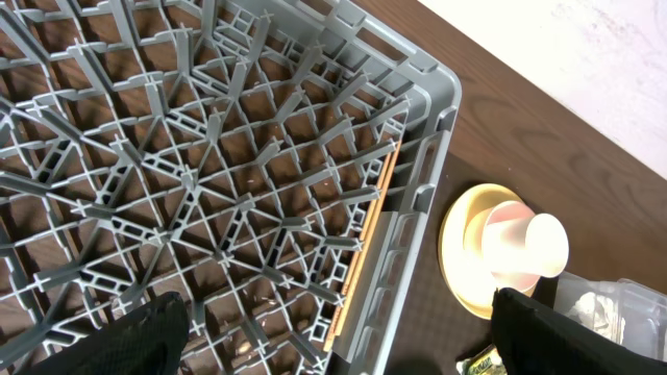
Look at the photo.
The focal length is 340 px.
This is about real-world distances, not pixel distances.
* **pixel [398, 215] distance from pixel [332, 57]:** 20.6 centimeters
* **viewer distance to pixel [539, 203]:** 54.7 centimeters
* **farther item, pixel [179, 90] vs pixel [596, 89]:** pixel [596, 89]
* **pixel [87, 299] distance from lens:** 29.2 centimeters
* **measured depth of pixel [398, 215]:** 36.9 centimeters
